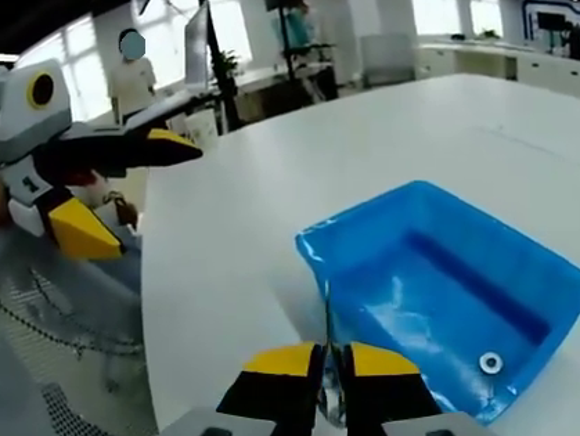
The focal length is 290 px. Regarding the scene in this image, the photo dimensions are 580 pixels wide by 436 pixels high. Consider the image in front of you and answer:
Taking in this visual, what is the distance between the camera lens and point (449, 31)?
4124 mm

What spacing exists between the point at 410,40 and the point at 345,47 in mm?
2320

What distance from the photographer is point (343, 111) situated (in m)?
0.655

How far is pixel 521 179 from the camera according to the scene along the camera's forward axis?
27.6 cm

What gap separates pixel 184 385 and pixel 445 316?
18.9 cm

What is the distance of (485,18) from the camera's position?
3949mm

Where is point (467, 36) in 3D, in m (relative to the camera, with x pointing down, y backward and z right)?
(-3.705, -4.276, 3.494)

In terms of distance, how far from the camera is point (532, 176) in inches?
10.79

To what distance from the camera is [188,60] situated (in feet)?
2.710

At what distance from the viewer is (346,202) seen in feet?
1.061

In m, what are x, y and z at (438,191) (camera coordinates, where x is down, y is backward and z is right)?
(-0.020, -0.207, 0.115)

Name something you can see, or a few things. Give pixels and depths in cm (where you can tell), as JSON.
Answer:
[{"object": "thin tweezers", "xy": [328, 325]}, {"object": "container", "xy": [442, 291], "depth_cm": 18.9}]

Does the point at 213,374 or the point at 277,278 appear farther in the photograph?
the point at 277,278

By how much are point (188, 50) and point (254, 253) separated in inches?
33.01

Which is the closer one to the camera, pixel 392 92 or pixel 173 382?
pixel 173 382

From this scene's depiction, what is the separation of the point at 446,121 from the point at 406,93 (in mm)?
290

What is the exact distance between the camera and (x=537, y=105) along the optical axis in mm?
490
